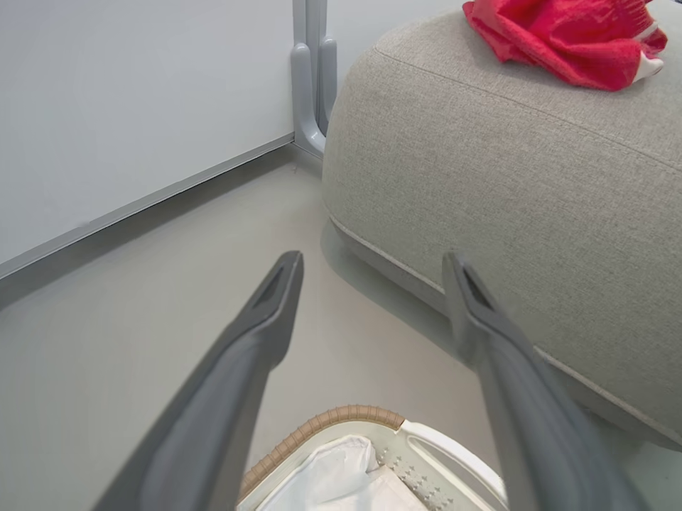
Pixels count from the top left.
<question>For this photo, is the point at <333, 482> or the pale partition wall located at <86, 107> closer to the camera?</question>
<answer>The point at <333, 482>, by the look of it.</answer>
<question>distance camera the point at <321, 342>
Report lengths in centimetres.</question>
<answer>47.2 centimetres from the camera.</answer>
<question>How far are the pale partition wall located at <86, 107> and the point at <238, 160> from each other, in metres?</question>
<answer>Roughly 0.246 metres.</answer>
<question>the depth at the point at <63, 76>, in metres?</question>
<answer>About 0.371 metres.</answer>
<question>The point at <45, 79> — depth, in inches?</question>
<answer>I'd say 14.2 inches.</answer>
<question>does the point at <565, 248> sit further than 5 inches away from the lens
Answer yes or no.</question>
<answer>yes</answer>
